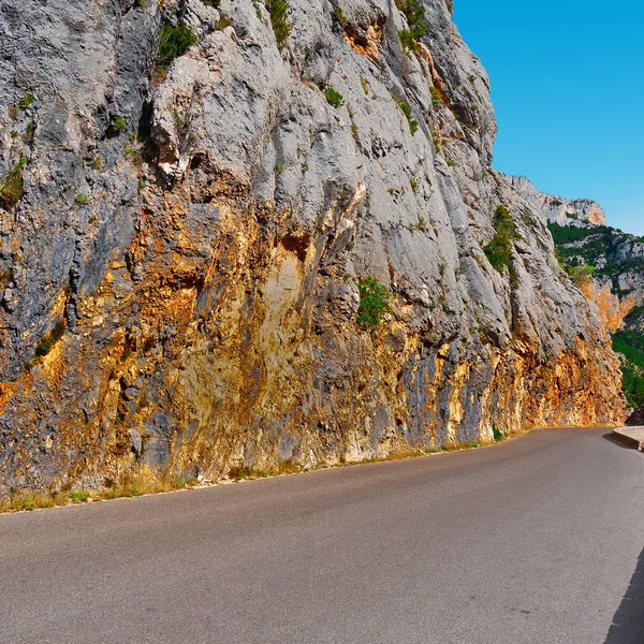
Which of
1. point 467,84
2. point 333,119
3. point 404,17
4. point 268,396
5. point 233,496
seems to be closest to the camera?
point 233,496

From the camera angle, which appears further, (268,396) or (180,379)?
(268,396)

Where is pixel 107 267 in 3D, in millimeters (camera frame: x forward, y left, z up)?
(9062, 3827, 969)

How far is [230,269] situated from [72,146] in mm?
3824

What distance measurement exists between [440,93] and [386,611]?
33.6m

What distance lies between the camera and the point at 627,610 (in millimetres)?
4703

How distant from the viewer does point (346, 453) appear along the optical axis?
45.6ft

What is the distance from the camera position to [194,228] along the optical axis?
10.3 metres

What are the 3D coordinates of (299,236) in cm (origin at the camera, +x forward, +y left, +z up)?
(1333, 58, 224)

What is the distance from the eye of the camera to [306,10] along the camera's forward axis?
52.2 ft

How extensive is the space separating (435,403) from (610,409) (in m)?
34.9

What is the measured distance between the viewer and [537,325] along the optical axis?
34031 mm

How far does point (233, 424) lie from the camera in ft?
35.9

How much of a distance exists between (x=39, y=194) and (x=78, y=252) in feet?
3.52

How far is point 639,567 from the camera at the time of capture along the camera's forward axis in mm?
6000

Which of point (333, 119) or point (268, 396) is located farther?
point (333, 119)

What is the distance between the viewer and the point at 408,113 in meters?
23.4

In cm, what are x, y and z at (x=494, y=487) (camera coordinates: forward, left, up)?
(1047, -356, -342)

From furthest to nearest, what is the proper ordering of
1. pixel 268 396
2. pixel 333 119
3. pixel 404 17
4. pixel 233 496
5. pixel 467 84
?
1. pixel 467 84
2. pixel 404 17
3. pixel 333 119
4. pixel 268 396
5. pixel 233 496

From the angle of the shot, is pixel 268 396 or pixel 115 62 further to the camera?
pixel 268 396

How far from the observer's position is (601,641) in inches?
159

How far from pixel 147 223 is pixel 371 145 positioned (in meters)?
11.3

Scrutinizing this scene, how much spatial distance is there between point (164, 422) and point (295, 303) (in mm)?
4879
